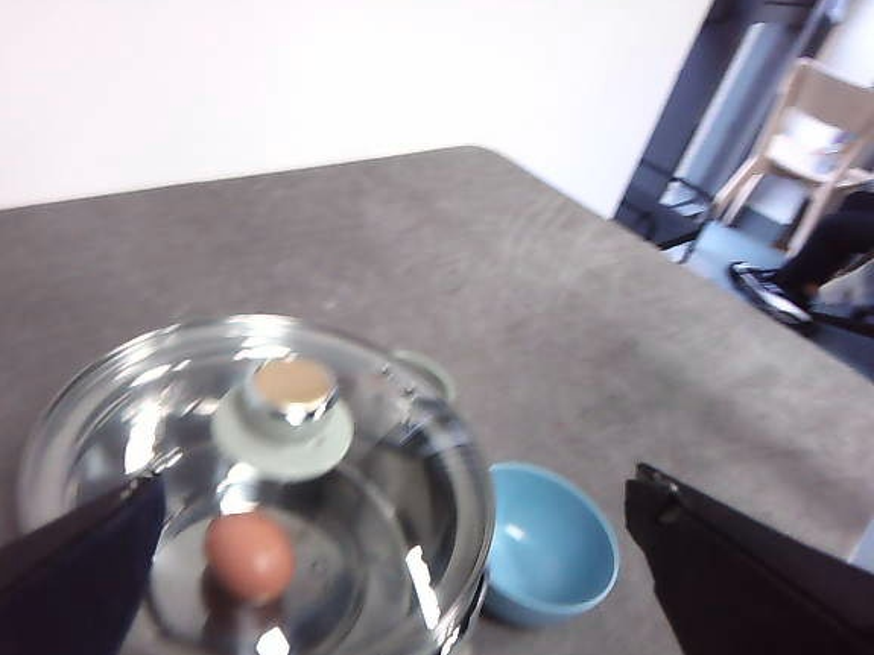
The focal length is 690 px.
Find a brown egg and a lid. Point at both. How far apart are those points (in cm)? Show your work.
Brown egg: at (263, 570), depth ≈ 37.8 cm
Lid: at (277, 417), depth ≈ 32.3 cm
Difference in the image plane ≈ 9.1 cm
Depth difference = 37.8 − 32.3 = 5.5 cm
Distance = √(difference in the image plane² + depth difference²) = √(9.1² + 5.5²) = 10.6 cm
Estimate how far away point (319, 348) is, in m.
0.462
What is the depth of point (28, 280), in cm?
65.4
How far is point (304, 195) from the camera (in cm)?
89.8
